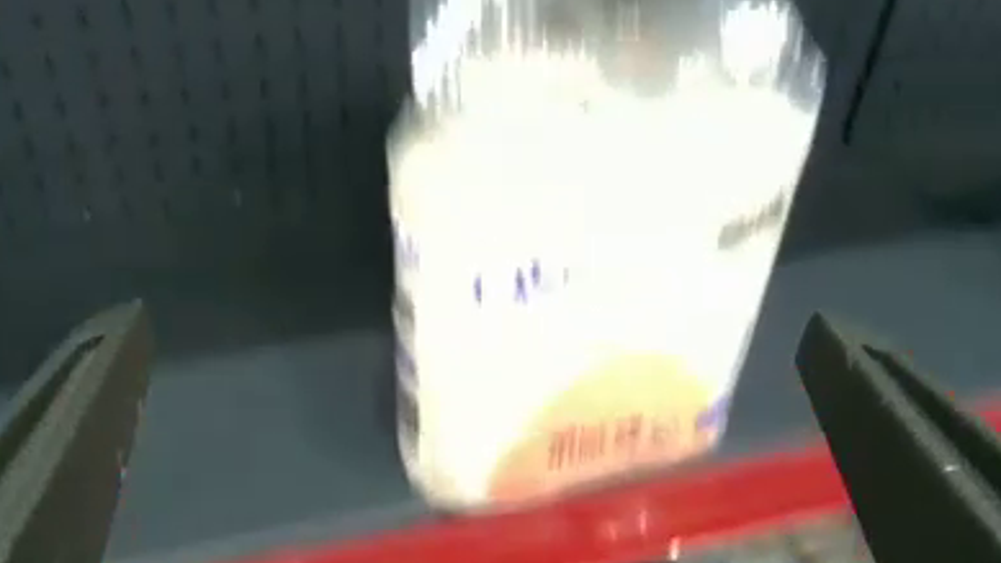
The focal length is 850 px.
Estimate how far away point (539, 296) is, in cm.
28.4
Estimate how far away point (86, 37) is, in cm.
48.9
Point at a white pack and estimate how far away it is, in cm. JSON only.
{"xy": [606, 129], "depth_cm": 25.4}
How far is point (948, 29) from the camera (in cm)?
62.3
